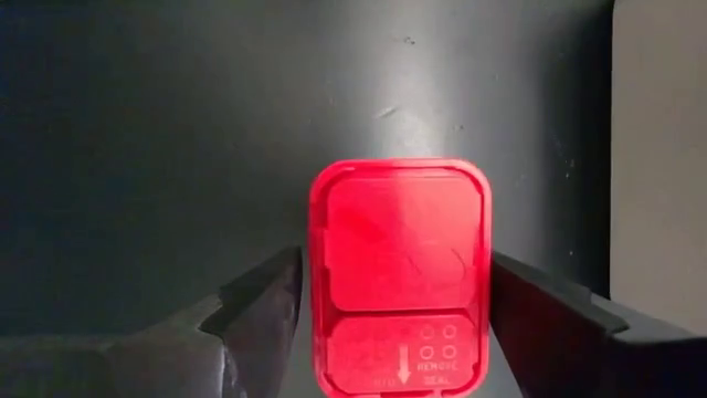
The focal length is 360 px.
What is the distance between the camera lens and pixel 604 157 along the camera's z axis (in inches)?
6.92

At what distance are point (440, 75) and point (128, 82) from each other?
14.7 cm

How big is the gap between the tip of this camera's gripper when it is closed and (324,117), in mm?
88

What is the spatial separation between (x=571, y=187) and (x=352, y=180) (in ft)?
0.455

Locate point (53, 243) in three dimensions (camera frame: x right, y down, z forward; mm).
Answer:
(-147, 21, 169)

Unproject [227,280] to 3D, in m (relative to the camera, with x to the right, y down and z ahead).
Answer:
(-0.065, 0.039, 0.173)

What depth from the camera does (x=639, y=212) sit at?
154 mm

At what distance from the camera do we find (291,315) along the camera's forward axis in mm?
95

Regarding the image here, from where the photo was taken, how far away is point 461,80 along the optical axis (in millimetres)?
171

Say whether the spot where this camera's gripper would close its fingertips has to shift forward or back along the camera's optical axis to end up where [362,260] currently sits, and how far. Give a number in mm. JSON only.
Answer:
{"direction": "back", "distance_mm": 21}

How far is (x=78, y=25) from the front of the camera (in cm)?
16.4

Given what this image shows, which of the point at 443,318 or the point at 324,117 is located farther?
the point at 324,117

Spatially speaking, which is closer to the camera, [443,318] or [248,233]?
[443,318]

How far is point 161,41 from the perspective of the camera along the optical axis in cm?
16.6

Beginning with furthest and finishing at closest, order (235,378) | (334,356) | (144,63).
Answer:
(144,63) → (334,356) → (235,378)

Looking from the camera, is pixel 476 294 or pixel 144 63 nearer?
pixel 476 294

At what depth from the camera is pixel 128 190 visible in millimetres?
169

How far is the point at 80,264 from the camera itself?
0.170 metres

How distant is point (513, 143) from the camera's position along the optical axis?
174 mm

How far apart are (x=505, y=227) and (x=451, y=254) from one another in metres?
0.100

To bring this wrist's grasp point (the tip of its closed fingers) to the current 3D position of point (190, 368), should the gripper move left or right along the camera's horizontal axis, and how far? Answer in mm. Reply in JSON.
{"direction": "left", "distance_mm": 35}

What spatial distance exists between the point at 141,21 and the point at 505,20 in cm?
17.2

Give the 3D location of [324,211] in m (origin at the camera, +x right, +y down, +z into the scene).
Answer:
(-0.009, 0.003, 0.088)

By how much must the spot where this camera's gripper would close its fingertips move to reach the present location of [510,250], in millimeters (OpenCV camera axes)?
(64, 6, 67)

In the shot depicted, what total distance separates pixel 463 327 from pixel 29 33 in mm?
222

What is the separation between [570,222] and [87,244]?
23.6cm

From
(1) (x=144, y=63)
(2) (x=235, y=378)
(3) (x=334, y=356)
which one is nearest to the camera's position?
(2) (x=235, y=378)
